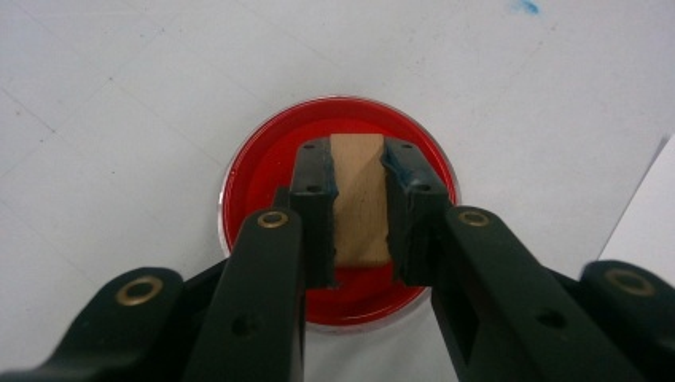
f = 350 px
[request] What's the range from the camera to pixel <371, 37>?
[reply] Approx. 14.5 cm.
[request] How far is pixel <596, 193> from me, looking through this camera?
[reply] Approx. 12.7 cm.
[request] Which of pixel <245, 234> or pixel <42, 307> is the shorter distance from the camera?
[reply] Pixel <245, 234>.
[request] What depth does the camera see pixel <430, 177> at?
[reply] Approx. 8.6 cm.
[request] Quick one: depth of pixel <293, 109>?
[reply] Approx. 11.9 cm.
